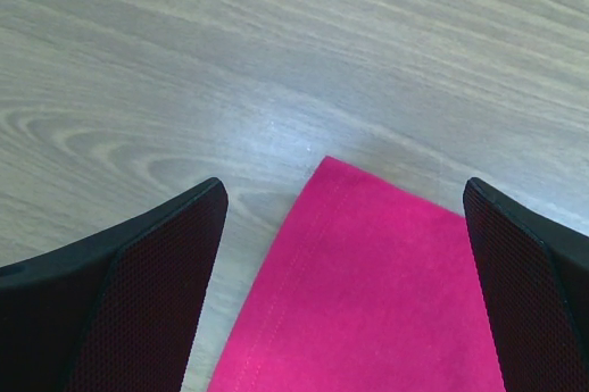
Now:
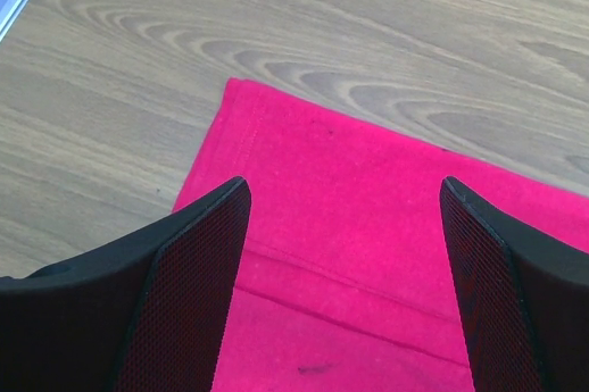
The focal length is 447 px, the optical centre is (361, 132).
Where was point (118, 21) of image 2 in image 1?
[25, 125]
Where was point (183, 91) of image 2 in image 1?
hidden
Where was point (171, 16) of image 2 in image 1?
[101, 119]
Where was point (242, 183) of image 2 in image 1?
on the gripper
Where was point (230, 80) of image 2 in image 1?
hidden
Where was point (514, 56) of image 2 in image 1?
[580, 183]
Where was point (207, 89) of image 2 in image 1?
hidden
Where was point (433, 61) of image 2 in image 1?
hidden
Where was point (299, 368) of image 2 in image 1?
out of view
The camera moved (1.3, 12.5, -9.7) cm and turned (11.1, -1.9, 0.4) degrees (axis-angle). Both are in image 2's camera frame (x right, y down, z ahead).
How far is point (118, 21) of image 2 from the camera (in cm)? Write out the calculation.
Match in image 1: (25, 125)
Lens distortion: small
Corrected for the turn = (25, 125) rotated by (-11.1, 1.9, -0.4) degrees = (43, 214)
Parallax in y = 214 - 21 = 193 px
Pixels from centre = 214 - 132 = 82 px
Depth = (focal length * move down - pixels from centre * move ahead) / parallax = (447 * 12.5 - 82 * (-9.7)) / 193 = (5587.5 - (-795.4)) / 193 = 6382.9 / 193 = 33.1 cm
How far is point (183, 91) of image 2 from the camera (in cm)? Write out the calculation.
Match in image 1: hidden, so can't triangulate
Depth ~ 31.1 cm
